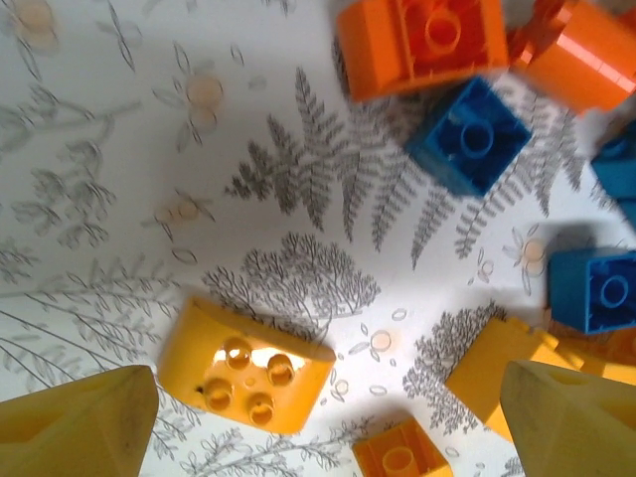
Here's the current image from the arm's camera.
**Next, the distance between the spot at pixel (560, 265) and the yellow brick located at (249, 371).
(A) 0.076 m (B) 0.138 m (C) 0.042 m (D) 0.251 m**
B

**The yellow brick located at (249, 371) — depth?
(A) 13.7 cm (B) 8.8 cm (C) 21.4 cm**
A

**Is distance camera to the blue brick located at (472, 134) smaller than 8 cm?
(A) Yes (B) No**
B

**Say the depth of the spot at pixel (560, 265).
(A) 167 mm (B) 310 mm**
A

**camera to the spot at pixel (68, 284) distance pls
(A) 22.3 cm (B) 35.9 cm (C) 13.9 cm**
C

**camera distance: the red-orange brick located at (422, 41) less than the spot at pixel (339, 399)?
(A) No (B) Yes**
B

